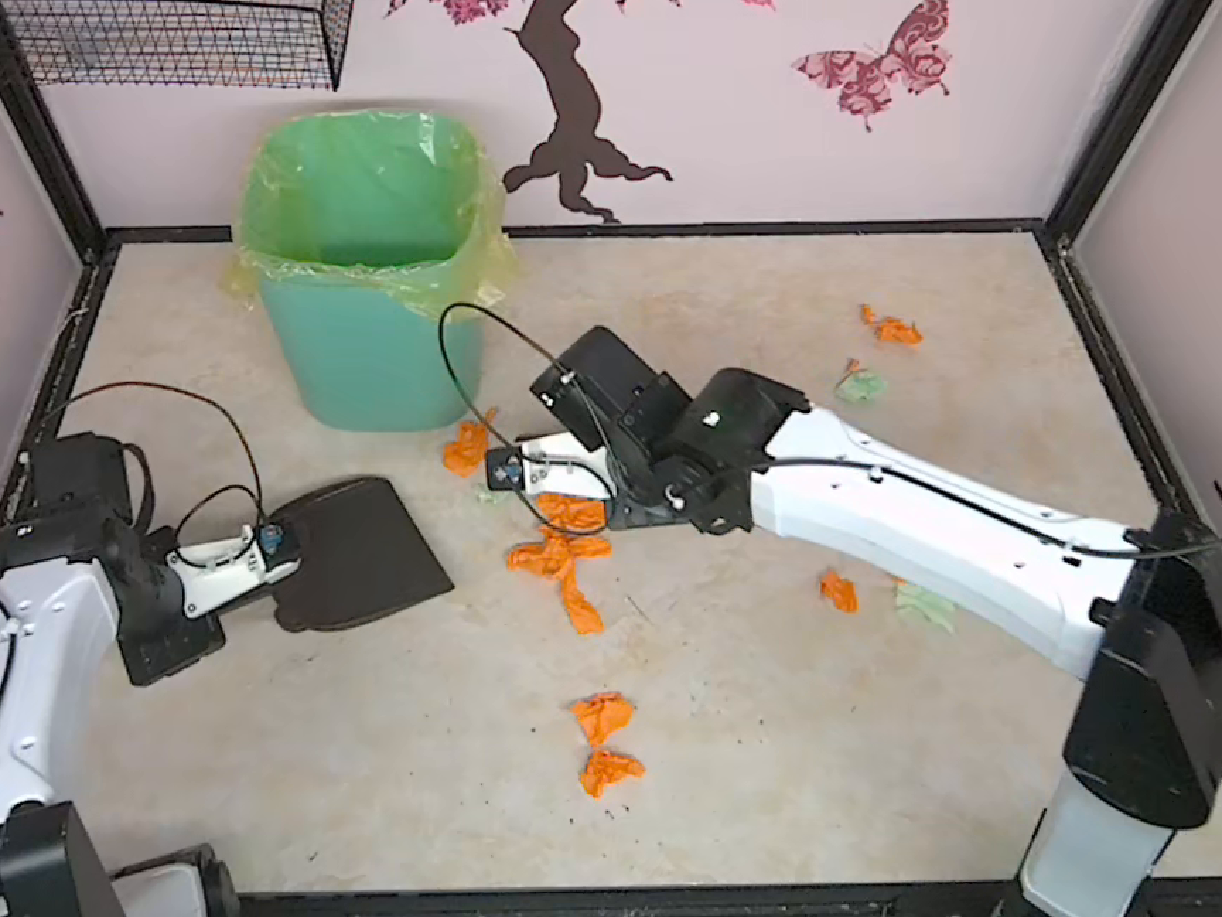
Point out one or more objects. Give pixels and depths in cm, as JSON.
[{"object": "black wire basket", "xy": [262, 2], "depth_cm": 81.9}]
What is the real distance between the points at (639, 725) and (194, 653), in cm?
37.4
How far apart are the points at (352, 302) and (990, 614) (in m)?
0.546
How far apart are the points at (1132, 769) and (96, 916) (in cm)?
46.8
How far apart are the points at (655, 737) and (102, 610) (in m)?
0.486
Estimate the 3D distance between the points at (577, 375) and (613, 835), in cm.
41.9
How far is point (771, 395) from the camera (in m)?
0.588
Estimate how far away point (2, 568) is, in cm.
57.4
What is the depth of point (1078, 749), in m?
0.493
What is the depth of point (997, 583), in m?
0.489
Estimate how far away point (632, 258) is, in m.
1.216
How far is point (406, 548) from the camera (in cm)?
93.2
